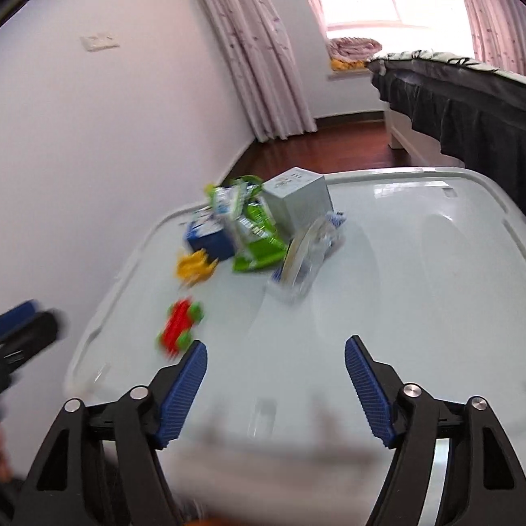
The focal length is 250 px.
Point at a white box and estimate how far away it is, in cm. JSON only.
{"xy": [296, 196], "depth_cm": 26.2}
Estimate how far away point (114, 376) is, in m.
0.241
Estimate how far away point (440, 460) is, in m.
0.108
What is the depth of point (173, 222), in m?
0.458
